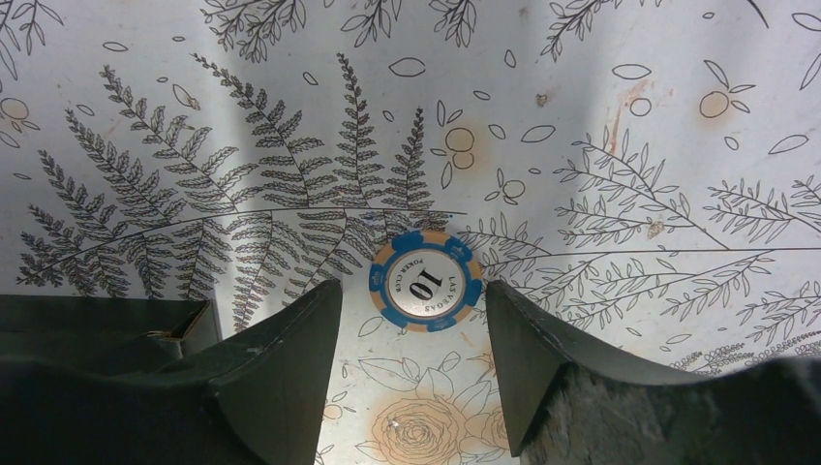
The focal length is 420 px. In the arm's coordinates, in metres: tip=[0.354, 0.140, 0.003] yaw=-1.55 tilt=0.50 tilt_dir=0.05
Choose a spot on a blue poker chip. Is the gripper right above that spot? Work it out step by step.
Blue poker chip: at (426, 273)
Spot straight below the gripper: (412, 286)
Gap right in the picture ≈ 0.005 m
Gap up in the picture ≈ 0.005 m
Picture right, in the arm's axes = (cos(yaw), sin(yaw)) = (cos(-1.55), sin(-1.55)) = (0.021, -1.000)
Picture up, in the arm's axes = (-sin(yaw), cos(yaw)) = (1.000, 0.021)
Move = gap right × picture right + gap up × picture up = 0.005 × (0.021, -1.000) + 0.005 × (1.000, 0.021) = (0.005, -0.005) m
New position = tip + move = (0.354, 0.140) + (0.005, -0.005) = (0.359, 0.135) m
Distance to move = √(0.005² + (-0.005)²) = 0.007 m
Lined up (within 0.02 m)? 0.007 < 0.02, so yes
